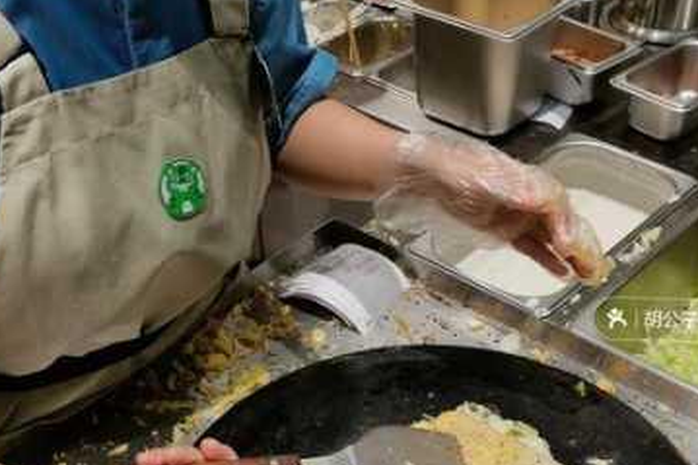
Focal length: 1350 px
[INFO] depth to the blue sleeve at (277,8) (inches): 42.0
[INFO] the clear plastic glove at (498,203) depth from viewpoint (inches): 42.6
